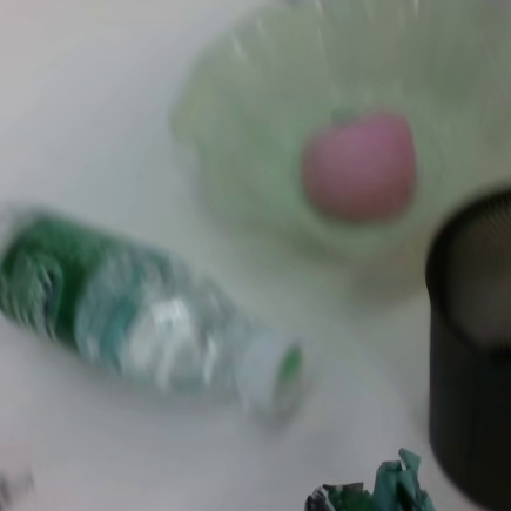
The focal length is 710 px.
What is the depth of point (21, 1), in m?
0.65
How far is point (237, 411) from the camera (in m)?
0.34
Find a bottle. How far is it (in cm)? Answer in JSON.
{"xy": [121, 301], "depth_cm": 31.9}
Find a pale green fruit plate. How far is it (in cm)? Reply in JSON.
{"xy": [482, 86], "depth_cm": 42.5}
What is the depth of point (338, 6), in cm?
46.4
